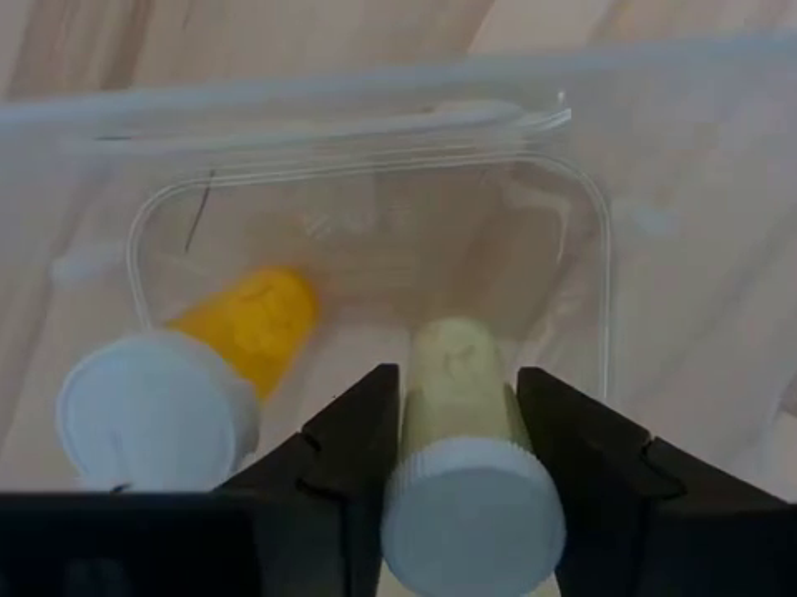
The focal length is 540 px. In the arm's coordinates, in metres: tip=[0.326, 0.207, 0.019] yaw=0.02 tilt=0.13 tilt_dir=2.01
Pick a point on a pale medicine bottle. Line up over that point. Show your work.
Pale medicine bottle: pixel (459, 373)
Where the gripper would land: (468, 397)
Error right in the image ≈ -0.002 m
Error up in the image ≈ 0.007 m
Image right, in the arm's axes = (cos(yaw), sin(yaw)) = (cos(0.02), sin(0.02)) = (1.000, 0.020)
Image up, in the arm's axes = (-sin(yaw), cos(yaw)) = (-0.020, 1.000)
Move = error right · image right + error up · image up = -0.002 · (1.000, 0.020) + 0.007 · (-0.020, 1.000) = (-0.002, 0.007) m
Goal = tip + move = (0.326, 0.207) + (-0.002, 0.007) = (0.324, 0.214) m
Distance to move = √((-0.002)² + 0.007²) = 0.007 m
Lined up before moving (within 0.02 m)? 0.007 < 0.02, so yes
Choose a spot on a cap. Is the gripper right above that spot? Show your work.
Cap: pixel (474, 518)
Where the gripper would land: (468, 397)
Error right in the image ≈ 0.000 m
Error up in the image ≈ -0.002 m
Image right, in the arm's axes = (cos(yaw), sin(yaw)) = (cos(0.02), sin(0.02)) = (1.000, 0.020)
Image up, in the arm's axes = (-sin(yaw), cos(yaw)) = (-0.020, 1.000)
Move = error right · image right + error up · image up = 0.000 · (1.000, 0.020) + (-0.002) · (-0.020, 1.000) = (0.000, -0.002) m
Goal = tip + move = (0.326, 0.207) + (0.000, -0.002) = (0.326, 0.205) m
Distance to move = √(0.000² + (-0.002)²) = 0.002 m
Lined up (within 0.02 m)? 0.002 < 0.02, so yes
